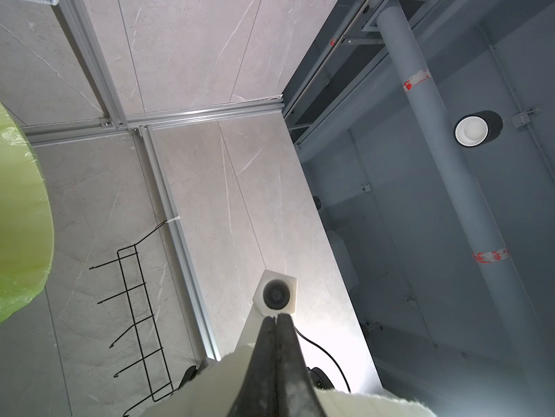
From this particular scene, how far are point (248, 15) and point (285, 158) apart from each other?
428 millimetres

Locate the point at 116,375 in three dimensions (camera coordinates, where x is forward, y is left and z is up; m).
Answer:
(0.546, 0.369, -0.355)

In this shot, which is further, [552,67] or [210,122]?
[552,67]

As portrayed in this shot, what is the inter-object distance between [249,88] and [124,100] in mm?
350

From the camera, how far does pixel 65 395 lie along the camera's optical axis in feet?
1.676

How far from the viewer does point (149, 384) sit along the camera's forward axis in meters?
0.564

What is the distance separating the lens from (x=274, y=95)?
823 mm

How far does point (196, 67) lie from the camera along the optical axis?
566 mm

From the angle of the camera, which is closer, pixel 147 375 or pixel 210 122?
pixel 147 375

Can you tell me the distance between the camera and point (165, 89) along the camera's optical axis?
60.0cm

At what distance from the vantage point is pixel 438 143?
146.7 centimetres

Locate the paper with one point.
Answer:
[219, 390]

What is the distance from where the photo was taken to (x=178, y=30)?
455 mm

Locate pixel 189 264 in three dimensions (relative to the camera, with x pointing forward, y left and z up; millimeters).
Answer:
(632, 238, -139)

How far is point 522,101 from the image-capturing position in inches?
69.92

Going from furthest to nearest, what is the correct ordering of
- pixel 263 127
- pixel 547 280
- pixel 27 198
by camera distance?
pixel 547 280 > pixel 263 127 > pixel 27 198

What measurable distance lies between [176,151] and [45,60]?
0.324 m

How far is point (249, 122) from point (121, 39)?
43.6cm
